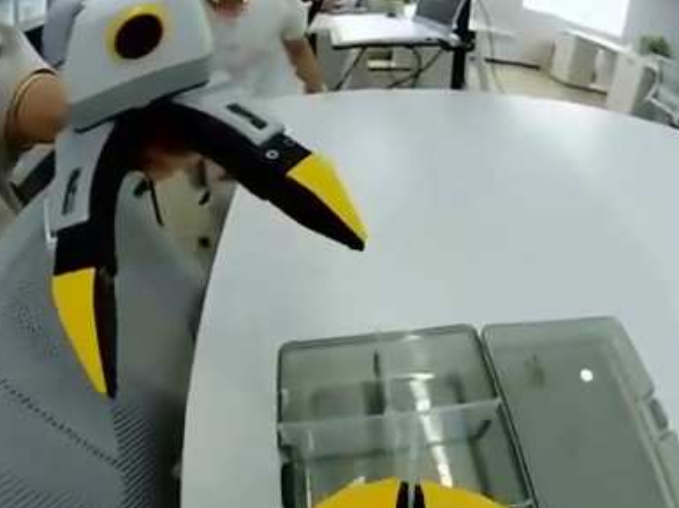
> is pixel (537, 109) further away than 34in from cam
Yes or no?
no
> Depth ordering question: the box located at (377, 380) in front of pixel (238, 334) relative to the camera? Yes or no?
yes
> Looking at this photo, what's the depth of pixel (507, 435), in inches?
6.3in
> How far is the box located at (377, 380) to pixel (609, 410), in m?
0.154m
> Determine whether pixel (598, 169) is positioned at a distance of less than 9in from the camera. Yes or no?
no
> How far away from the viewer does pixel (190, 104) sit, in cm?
17.2cm
